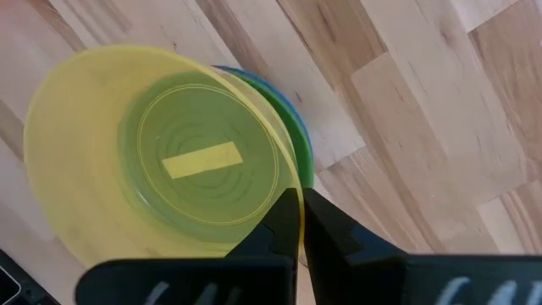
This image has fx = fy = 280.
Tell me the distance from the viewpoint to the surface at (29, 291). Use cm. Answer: 28.7 centimetres
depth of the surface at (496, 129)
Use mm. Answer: 191 millimetres
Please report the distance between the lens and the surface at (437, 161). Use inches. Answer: 8.0 inches
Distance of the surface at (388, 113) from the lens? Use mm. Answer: 195 millimetres
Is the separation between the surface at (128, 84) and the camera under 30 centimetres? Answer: Yes
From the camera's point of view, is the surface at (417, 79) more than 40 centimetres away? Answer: No
